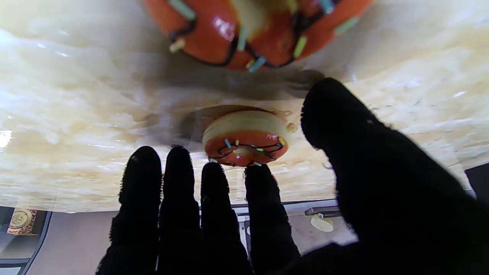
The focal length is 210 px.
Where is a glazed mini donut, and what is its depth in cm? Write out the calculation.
Pixel: (243, 140)
Endpoints: (202, 142), (286, 135)
Size in pixels = √((286 − 202)² + (142 − 135)²) = 84 px
True size ≈ 4.4 cm
Distance = focal length × true size / size in pixels = 210 × 4.4 / 84 = 11.0 cm
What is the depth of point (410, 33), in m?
0.067
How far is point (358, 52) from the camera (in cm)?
7.4
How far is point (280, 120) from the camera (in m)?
0.106
